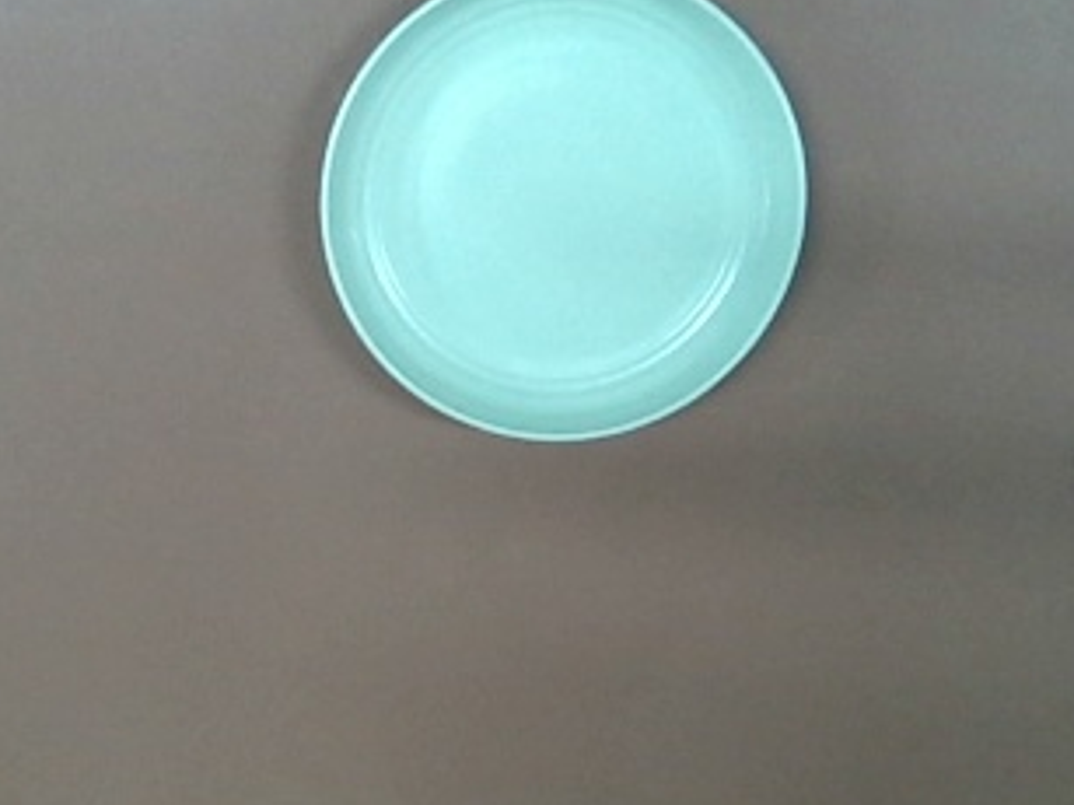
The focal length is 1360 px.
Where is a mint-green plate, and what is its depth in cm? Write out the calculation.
Pixel: (561, 201)
Edges: (323, 199), (802, 199)
Apparent size = 802 − 323 = 479 px
Real size ≈ 19.8 cm
Distance from the camera = focal length × real size ÷ apparent size = 1360 × 19.8 ÷ 479 = 56.2 cm
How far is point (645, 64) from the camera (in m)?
0.56
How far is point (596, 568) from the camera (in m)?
0.63
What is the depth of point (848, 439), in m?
0.61
